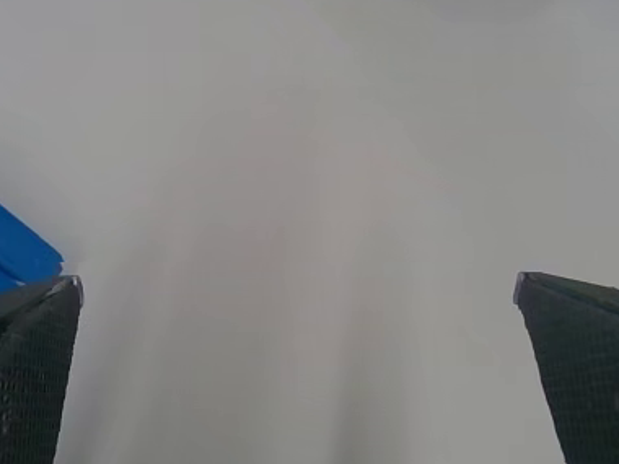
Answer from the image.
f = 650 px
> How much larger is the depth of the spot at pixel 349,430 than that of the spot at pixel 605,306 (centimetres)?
12.2 cm
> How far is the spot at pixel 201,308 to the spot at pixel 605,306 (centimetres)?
16.3 cm
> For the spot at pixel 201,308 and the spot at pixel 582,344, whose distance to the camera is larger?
the spot at pixel 201,308
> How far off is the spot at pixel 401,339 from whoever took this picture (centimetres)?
22.5 cm
